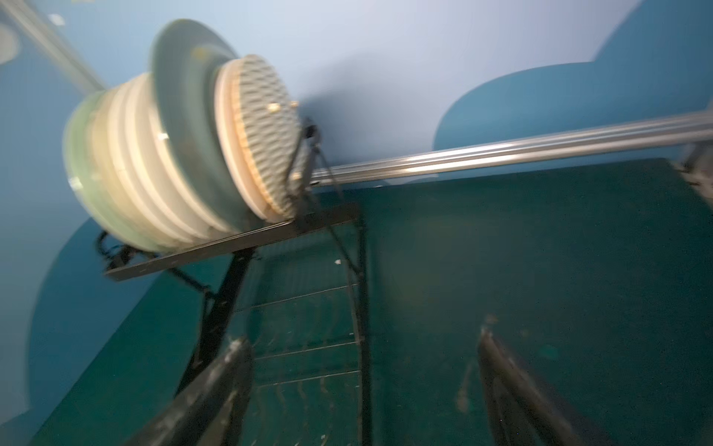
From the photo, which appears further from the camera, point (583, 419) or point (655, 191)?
point (655, 191)

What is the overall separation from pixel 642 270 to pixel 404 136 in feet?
1.319

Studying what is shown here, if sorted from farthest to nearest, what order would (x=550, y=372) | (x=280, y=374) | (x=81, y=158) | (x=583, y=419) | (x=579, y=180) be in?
(x=579, y=180) → (x=280, y=374) → (x=550, y=372) → (x=81, y=158) → (x=583, y=419)

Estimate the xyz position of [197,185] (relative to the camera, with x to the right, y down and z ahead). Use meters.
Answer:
(-0.141, -0.016, 0.220)

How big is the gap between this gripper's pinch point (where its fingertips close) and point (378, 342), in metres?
0.325

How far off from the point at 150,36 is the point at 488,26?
0.640m

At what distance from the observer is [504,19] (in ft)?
1.201

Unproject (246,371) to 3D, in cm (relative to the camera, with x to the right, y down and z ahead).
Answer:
(-4.2, 5.9, 9.4)

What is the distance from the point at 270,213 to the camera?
0.259m

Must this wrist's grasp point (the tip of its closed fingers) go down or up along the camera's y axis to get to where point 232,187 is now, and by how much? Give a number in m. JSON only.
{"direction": "up", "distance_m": 0.066}

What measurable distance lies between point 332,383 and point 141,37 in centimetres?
72.1

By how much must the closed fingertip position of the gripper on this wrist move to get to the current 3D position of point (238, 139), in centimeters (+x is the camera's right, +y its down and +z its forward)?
(-10.4, -10.4, 12.6)

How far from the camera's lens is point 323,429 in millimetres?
333

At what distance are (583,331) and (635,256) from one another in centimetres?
13.3

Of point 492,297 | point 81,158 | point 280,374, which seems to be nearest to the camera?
point 81,158

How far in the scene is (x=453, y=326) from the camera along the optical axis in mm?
363

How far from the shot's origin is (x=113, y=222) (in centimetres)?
24.9

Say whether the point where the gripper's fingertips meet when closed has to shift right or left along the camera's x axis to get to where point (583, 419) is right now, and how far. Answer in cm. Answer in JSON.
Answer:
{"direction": "right", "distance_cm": 5.0}

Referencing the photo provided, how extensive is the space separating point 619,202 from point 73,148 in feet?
2.308

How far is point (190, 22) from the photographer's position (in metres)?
0.247

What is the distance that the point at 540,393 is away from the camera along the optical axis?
0.061 m

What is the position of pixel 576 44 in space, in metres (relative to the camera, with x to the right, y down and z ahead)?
(0.320, -0.219, 0.366)

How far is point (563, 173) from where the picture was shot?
0.469 m

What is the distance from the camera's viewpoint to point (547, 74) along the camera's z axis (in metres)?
0.397

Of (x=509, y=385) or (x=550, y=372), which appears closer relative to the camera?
(x=509, y=385)

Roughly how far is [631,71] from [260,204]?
0.549 metres

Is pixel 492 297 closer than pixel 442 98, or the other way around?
pixel 492 297
